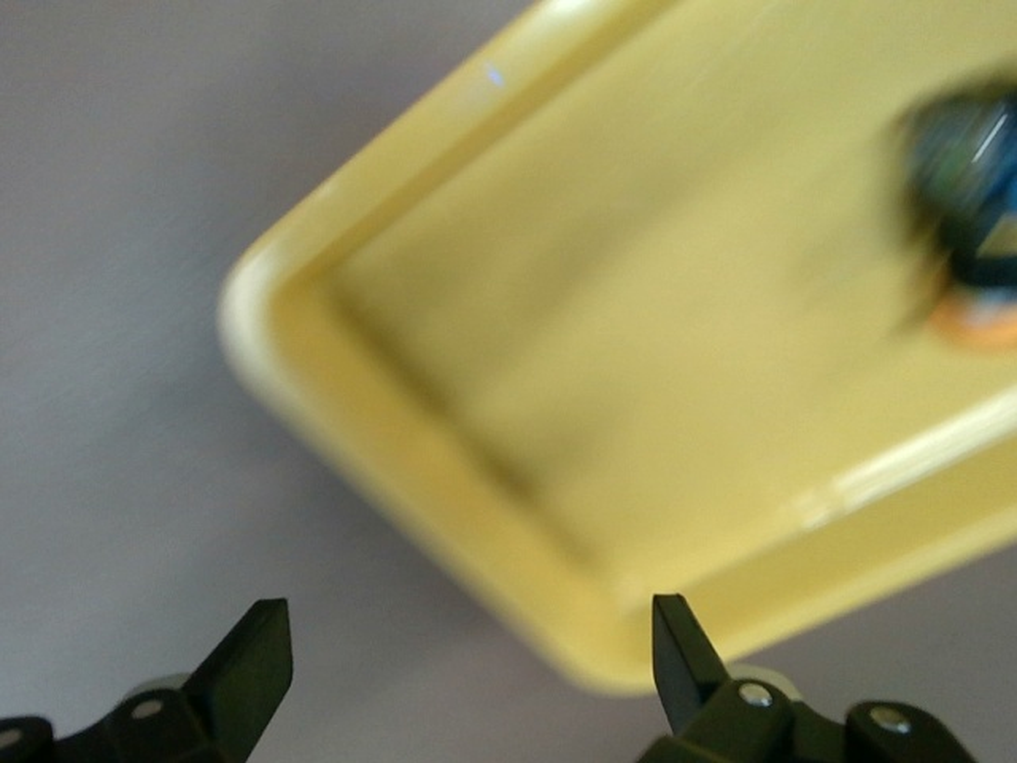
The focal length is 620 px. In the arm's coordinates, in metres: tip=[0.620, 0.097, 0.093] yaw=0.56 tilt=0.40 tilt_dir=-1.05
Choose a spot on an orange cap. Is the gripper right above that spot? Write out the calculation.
Orange cap: at (982, 325)
Where the gripper would land: (486, 412)
Gap right in the image ≈ 0.165 m
Gap up in the image ≈ 0.050 m
Image right, in the arm's axes = (cos(yaw), sin(yaw)) = (cos(0.56), sin(0.56)) = (0.847, 0.531)
Image up, in the arm's axes = (-sin(yaw), cos(yaw)) = (-0.531, 0.847)
Move = gap right · image right + gap up · image up = 0.165 · (0.847, 0.531) + 0.050 · (-0.531, 0.847) = (0.113, 0.130) m
Goal = tip + move = (0.620, 0.097) + (0.113, 0.130) = (0.733, 0.227) m
Length of the move = √(0.113² + 0.130²) = 0.172 m
Lined up (within 0.02 m)? 0.172 ≥ 0.02, so no
